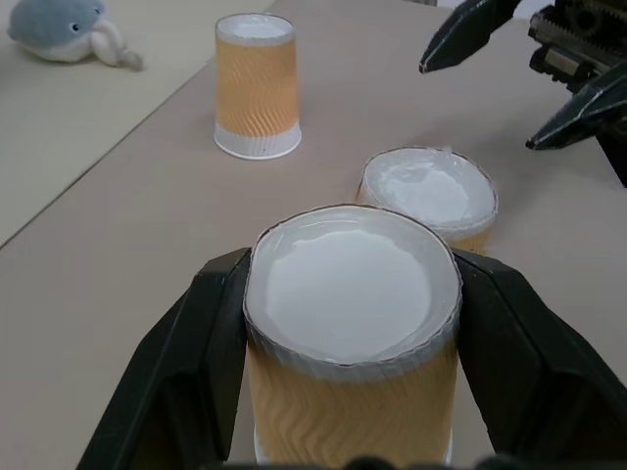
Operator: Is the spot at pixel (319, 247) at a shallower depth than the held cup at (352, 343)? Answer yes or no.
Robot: No.
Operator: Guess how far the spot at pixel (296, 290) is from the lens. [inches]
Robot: It's roughly 3.5in from the lens.
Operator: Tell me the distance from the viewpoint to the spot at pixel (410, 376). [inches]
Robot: The depth is 3.1in.
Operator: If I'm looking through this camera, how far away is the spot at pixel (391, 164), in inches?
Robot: 6.4in.
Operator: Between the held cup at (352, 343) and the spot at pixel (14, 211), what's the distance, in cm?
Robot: That's roughly 26.1cm.
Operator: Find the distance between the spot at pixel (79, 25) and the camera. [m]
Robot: That's 0.388m.
